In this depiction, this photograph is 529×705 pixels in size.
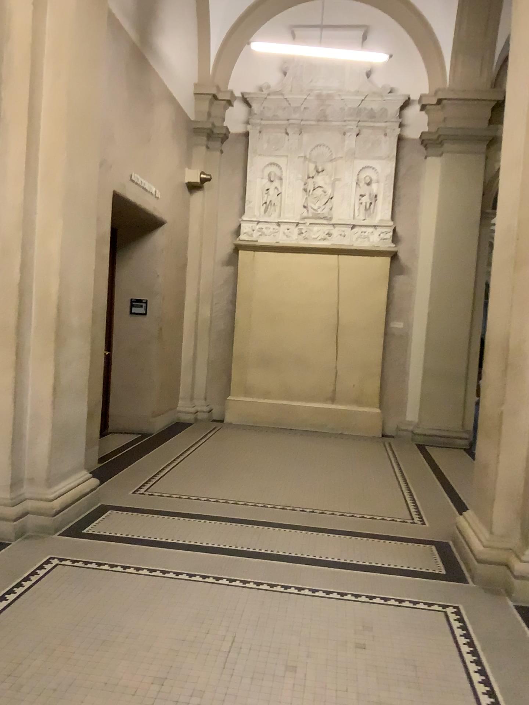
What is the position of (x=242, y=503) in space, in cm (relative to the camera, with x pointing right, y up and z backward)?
(-18, -122, -468)

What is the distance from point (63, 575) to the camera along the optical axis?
329 centimetres

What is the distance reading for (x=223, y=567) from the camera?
355cm

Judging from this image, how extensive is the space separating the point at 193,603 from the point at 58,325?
2.06 m

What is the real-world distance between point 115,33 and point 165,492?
3.71 m

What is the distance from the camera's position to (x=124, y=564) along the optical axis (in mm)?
3486

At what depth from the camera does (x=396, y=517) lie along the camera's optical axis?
15.0 feet

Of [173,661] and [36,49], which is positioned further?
[36,49]

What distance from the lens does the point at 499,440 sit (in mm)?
3641

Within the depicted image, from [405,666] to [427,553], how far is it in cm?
141

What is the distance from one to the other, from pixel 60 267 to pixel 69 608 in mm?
2156

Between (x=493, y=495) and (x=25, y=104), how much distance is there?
12.7 ft

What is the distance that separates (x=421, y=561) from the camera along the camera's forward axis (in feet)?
12.5

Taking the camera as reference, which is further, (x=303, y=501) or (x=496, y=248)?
(x=303, y=501)

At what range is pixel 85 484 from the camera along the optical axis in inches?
178

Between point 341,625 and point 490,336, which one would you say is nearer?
point 341,625

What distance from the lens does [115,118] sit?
4668 mm

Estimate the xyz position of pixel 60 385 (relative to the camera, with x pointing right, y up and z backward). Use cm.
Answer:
(-145, -25, -415)

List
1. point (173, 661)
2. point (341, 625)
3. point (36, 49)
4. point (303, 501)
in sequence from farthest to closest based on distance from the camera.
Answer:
1. point (303, 501)
2. point (36, 49)
3. point (341, 625)
4. point (173, 661)

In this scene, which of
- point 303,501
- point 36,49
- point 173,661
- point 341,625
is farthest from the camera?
point 303,501

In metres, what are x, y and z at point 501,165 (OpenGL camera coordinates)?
(1.57, 1.24, -3.92)

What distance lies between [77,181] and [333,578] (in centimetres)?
310

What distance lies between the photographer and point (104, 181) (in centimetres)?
450
